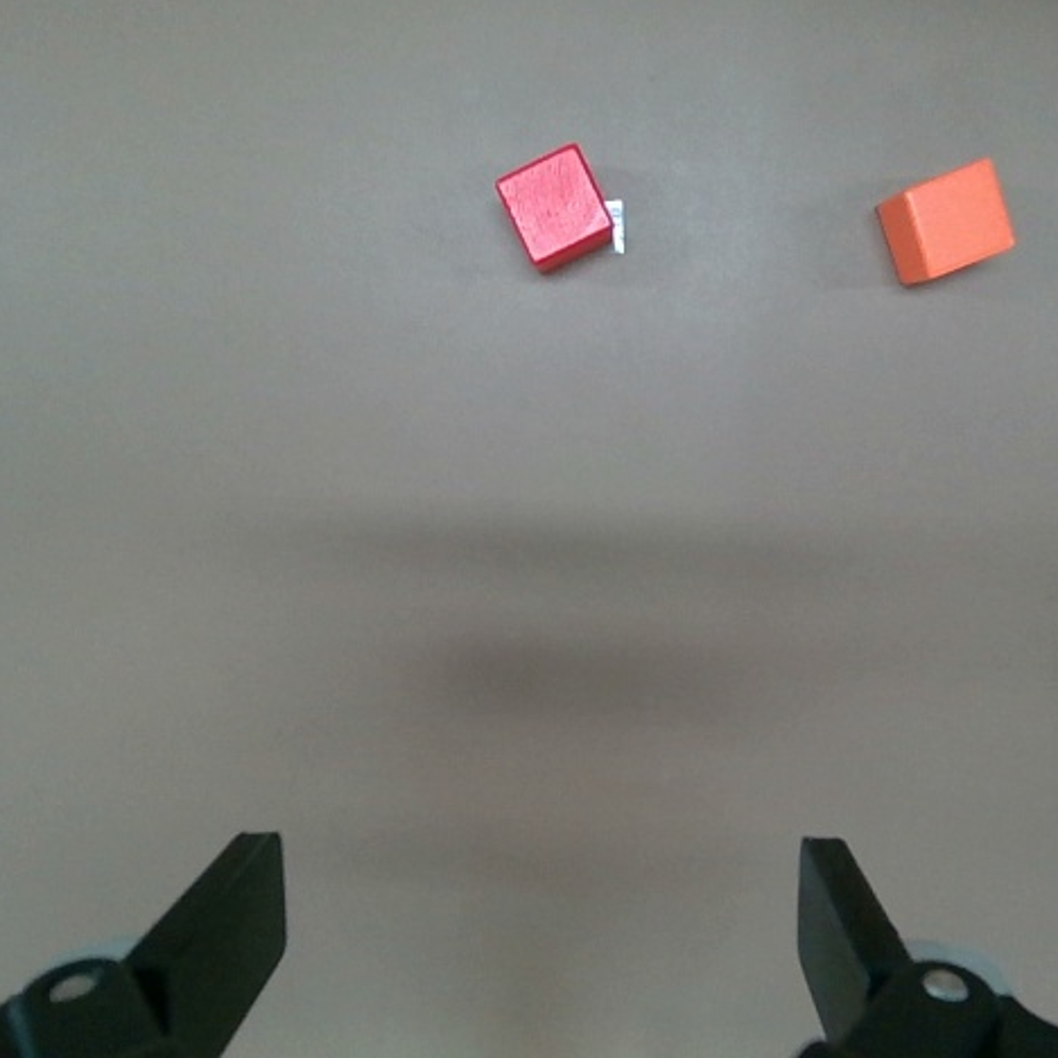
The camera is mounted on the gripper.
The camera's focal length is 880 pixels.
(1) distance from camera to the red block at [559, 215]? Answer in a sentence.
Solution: The z-distance from the camera to the red block at [559, 215] is 468mm.
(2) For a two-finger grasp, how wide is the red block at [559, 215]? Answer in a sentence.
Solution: In reality, the red block at [559, 215] is 48mm wide.
